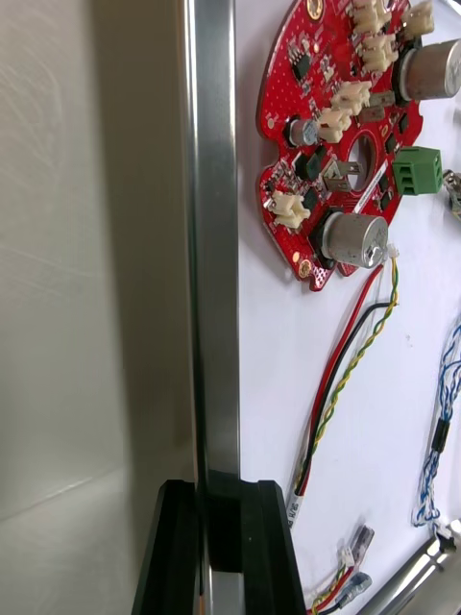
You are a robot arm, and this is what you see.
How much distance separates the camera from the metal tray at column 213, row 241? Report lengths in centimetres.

8 cm

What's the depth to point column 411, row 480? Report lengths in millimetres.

222 mm

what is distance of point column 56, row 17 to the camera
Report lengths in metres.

0.08 m

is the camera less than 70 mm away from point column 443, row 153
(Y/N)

N

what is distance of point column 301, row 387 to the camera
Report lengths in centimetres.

14 cm

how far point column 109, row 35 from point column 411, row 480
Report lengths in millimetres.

255 mm

